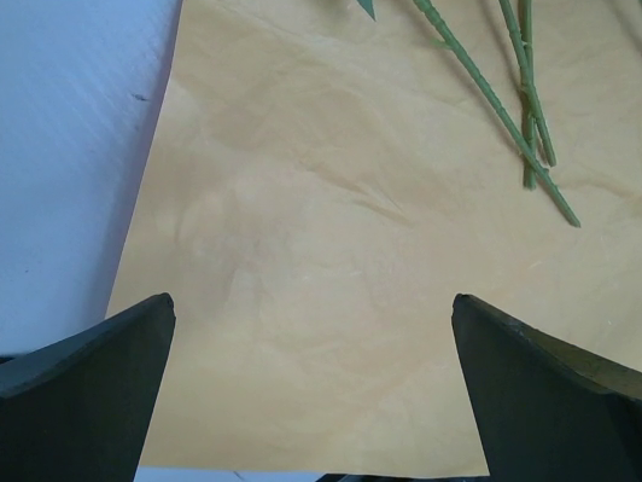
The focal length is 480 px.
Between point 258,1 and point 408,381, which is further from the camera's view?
point 408,381

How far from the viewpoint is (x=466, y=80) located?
26.6 cm

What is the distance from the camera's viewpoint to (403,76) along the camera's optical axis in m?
0.252

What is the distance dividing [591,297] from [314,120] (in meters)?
0.274

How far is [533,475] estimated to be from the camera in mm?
94

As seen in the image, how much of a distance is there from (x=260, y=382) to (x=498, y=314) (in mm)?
192

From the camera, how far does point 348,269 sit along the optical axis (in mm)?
278

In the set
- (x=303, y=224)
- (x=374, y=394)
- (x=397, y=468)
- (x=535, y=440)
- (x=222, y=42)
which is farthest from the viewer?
(x=397, y=468)

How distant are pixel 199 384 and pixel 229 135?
0.457 ft

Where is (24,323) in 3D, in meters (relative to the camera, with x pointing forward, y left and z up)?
(0.222, 0.141, -0.039)

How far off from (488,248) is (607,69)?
0.442 feet

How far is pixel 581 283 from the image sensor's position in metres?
0.361

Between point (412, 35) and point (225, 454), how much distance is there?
265 mm

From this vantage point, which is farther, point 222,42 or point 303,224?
point 303,224

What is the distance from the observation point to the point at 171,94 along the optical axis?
212 millimetres

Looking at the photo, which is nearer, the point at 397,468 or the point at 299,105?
the point at 299,105

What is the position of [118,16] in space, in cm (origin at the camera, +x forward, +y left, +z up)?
(19.7, 8.4, 9.4)

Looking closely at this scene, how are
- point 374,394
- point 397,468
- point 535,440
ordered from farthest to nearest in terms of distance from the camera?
point 397,468, point 374,394, point 535,440

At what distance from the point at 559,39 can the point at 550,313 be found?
0.195 meters

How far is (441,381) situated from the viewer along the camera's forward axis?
0.340m

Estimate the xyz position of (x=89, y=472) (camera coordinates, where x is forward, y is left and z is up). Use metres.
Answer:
(0.094, 0.047, -0.047)

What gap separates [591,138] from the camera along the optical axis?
1.036 ft

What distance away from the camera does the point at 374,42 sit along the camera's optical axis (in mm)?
240
